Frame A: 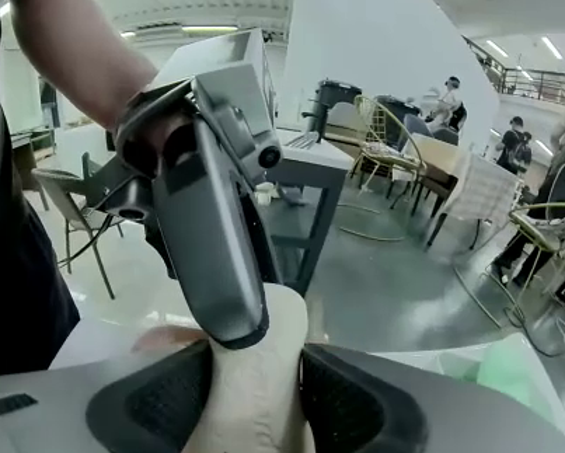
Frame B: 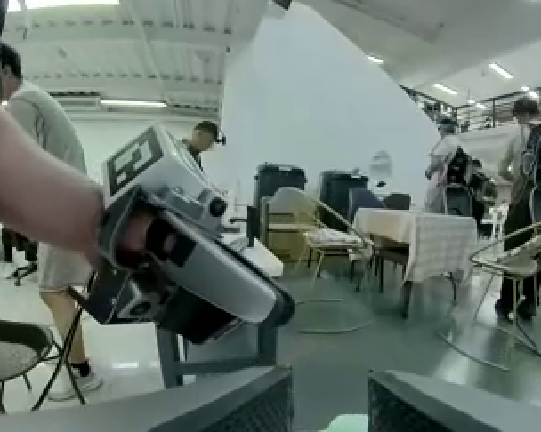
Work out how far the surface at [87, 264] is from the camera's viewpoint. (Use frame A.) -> about 3.3 feet
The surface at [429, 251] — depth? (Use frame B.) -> about 4.5 feet
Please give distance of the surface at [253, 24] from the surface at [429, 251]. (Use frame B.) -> about 8.3 feet
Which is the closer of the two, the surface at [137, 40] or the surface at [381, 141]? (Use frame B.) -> the surface at [137, 40]
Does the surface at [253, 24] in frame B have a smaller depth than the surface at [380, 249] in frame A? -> no
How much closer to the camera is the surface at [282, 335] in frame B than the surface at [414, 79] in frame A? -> 4.5 feet
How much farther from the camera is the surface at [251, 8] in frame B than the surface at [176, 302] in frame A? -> 3.7 feet
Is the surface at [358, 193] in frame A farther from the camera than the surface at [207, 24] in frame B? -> no
